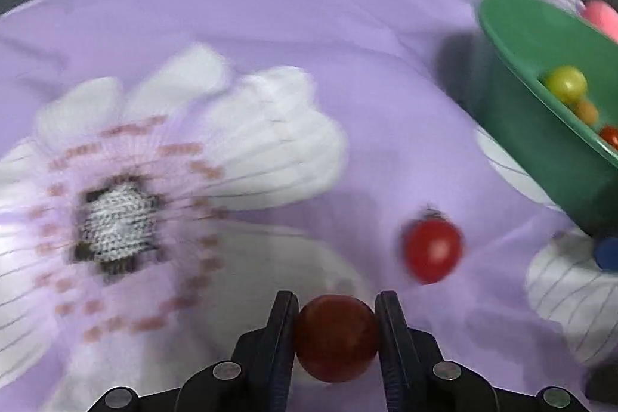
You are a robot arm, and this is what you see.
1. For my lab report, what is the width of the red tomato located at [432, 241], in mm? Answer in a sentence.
From the image, the width of the red tomato located at [432, 241] is estimated at 29 millimeters.
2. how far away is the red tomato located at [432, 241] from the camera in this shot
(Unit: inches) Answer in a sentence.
The distance from the camera to the red tomato located at [432, 241] is 6.2 inches.
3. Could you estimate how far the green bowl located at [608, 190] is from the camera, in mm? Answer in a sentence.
The green bowl located at [608, 190] appears at a camera distance of 144 millimeters.
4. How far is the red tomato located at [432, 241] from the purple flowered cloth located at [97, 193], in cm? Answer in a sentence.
A string stretched from the red tomato located at [432, 241] to the purple flowered cloth located at [97, 193] would measure 15.4 centimeters.
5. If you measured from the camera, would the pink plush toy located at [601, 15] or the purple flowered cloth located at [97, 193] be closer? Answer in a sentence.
Checking the pink plush toy located at [601, 15] against the purple flowered cloth located at [97, 193], the one with less depth is the purple flowered cloth.
